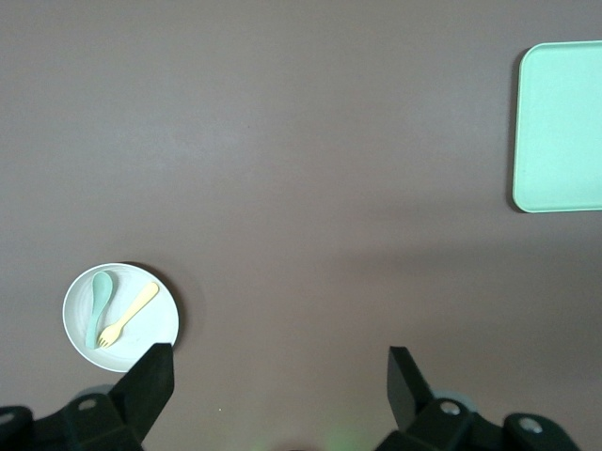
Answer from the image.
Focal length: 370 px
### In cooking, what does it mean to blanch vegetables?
It means boiling them briefly and then cooling them quickly, usually in ice water.

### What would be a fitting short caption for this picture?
Gripper above a sparse tabletop with tableware

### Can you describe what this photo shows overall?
A plain grey-brown surface is seen from above, with a round white plate holding a blue-green spoon and a pale yellow fork. A mint green tray is partly in view at the upper right. Black gripper parts reach in along the bottom edge.

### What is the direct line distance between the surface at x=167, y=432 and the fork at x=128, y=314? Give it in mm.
246

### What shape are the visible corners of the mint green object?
Its visible corners are rounded.

